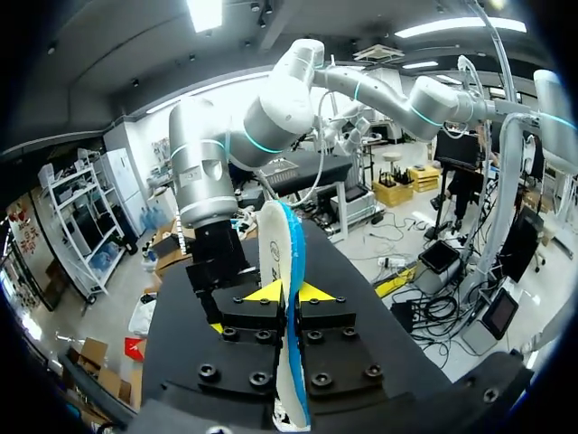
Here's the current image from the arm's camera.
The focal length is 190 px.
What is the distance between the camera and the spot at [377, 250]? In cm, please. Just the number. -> 157.4
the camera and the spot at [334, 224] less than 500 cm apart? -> yes
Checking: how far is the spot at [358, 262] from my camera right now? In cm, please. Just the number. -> 151.6
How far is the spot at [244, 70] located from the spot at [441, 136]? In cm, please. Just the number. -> 408.2
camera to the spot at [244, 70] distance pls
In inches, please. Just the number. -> 130.3
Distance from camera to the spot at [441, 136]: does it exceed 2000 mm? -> no
